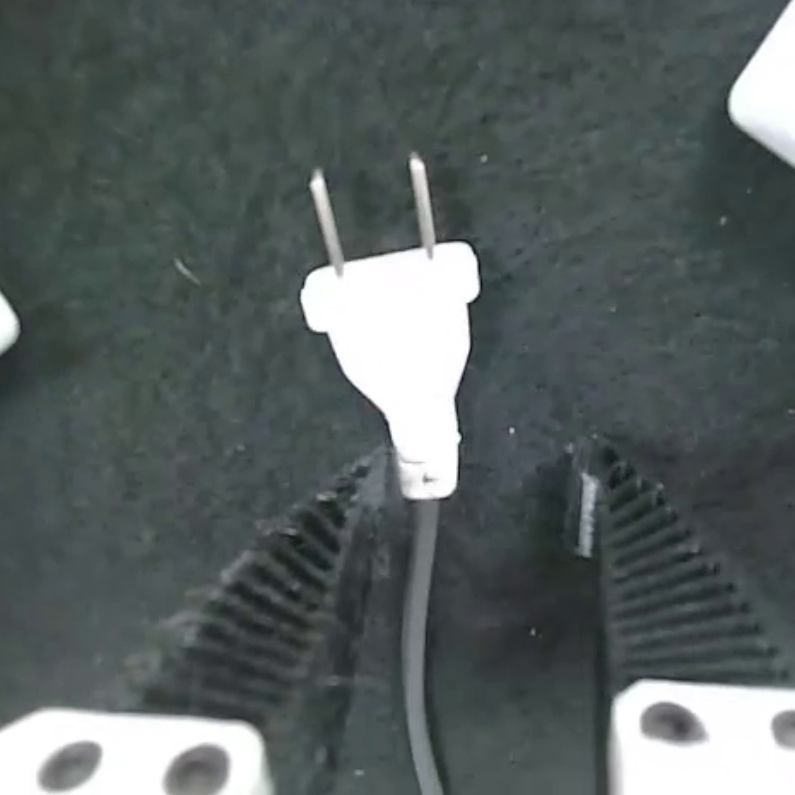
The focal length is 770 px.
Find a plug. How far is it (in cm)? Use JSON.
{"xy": [392, 312], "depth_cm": 10.6}
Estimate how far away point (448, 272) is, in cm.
10.8
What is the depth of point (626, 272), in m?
0.114
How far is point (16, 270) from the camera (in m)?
0.113
